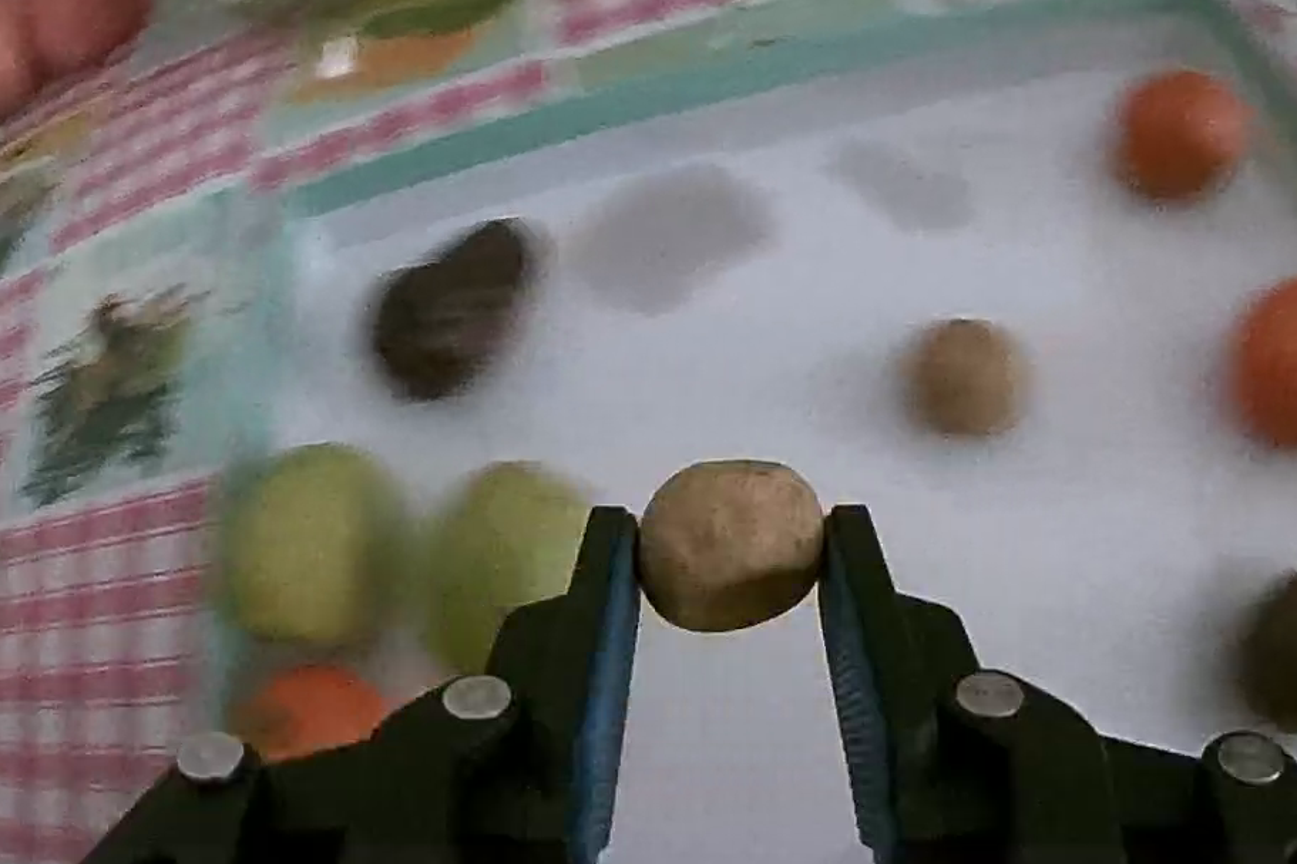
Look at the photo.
Left/right direction to push the small tan kiwi to the dark avocado: left.
Considering only the image's vertical axis, the way the dark avocado lies from the small tan kiwi is up.
If the small tan kiwi were picked up and set down at the white tray at 1081,585, it would have traveled across the image to the right.
In this shot, the vertical image direction of the white tray at 1081,585 with respect to the dark avocado is down.
depth from camera, the small tan kiwi vs the white tray at 1081,585: closer
The depth of the small tan kiwi relative to the dark avocado, from the camera's perspective: closer.
